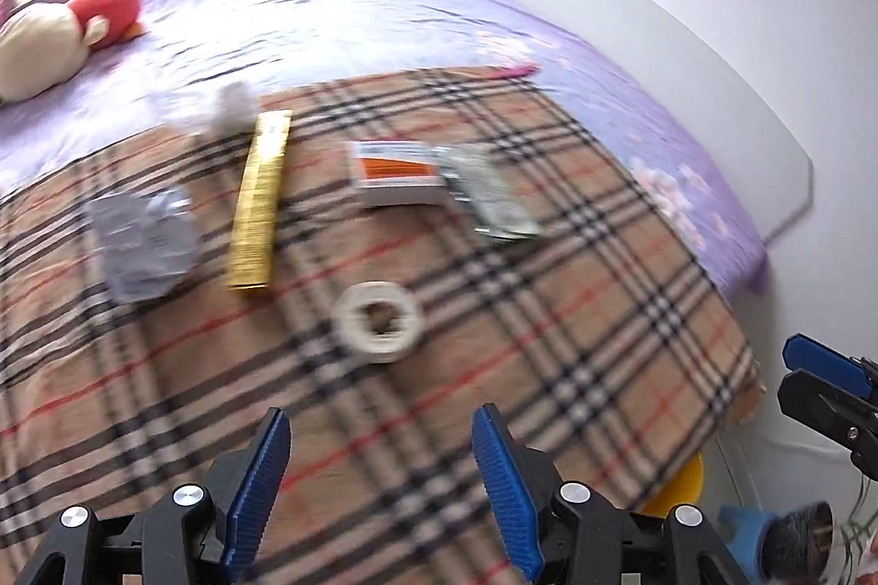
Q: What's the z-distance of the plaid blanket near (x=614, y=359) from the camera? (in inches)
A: approximately 8.5 inches
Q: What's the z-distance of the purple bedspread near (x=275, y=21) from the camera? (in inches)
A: approximately 34.2 inches
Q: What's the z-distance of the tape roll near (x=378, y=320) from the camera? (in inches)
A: approximately 8.1 inches
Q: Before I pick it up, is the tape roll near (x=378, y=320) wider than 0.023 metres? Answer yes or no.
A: yes
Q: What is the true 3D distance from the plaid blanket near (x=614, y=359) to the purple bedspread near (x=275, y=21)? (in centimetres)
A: approximately 112.9 centimetres
